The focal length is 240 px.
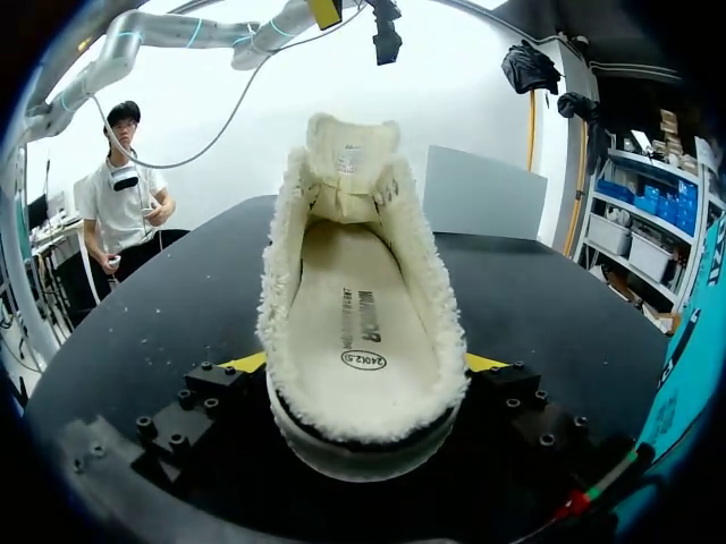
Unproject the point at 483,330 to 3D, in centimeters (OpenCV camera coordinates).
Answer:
(8.5, 4.3, 15.2)

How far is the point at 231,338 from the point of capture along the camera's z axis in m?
0.126

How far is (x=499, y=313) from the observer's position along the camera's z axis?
0.567 ft

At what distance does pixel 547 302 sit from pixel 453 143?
1.527 meters

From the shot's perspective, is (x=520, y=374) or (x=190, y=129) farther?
(x=190, y=129)

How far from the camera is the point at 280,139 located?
50.09 inches

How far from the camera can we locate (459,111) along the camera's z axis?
126.0cm

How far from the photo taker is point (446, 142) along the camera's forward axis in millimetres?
1365

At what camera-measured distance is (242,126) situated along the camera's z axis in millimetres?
1165

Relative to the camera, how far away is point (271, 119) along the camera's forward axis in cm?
119.9

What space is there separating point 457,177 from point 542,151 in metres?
1.917

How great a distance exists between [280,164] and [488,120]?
1447mm

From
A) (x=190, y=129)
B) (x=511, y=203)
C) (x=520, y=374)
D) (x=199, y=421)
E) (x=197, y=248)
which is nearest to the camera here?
(x=199, y=421)

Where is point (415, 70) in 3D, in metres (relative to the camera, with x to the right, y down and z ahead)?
(0.335, -1.323, 1.145)

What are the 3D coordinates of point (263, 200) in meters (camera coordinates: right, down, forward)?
(-0.283, -0.197, 0.607)

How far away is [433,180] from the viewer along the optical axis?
343 mm

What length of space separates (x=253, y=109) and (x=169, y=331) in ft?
5.177

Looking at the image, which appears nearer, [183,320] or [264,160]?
[183,320]

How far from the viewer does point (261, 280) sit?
0.639ft

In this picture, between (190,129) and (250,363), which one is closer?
(250,363)

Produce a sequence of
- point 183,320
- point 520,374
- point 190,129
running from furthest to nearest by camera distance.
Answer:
point 190,129 → point 183,320 → point 520,374

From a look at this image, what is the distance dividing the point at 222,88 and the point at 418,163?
1.414 metres

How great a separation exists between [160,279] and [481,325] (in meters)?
0.296
